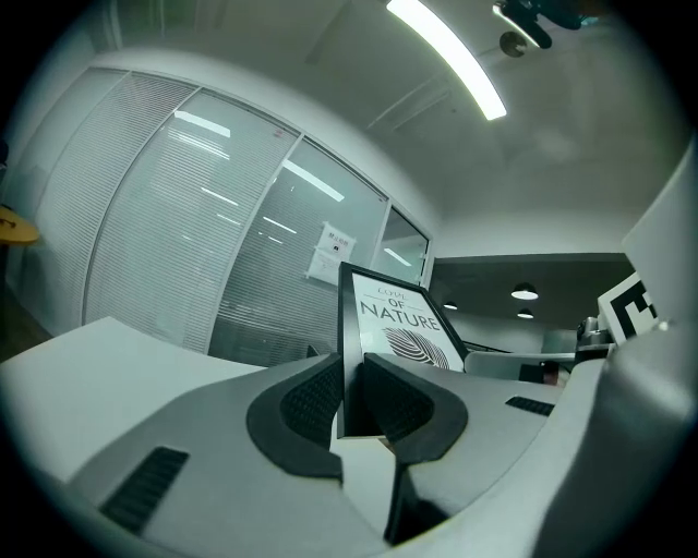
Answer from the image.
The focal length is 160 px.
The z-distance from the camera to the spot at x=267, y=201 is 1121 mm.
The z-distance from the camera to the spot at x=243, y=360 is 1060 mm.
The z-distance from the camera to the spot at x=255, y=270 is 1104 mm.
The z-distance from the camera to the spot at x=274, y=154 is 1106 mm.
